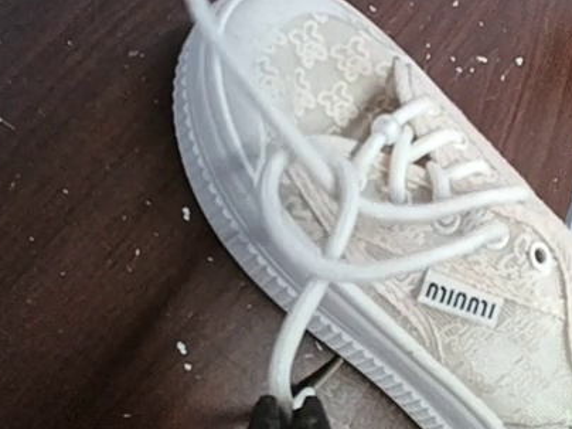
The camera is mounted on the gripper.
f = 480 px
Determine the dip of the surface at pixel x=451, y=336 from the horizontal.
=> roughly 46°
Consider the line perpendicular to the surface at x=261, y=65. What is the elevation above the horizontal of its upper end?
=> roughly 79°
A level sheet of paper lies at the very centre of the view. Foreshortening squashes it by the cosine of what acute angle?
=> roughly 23°
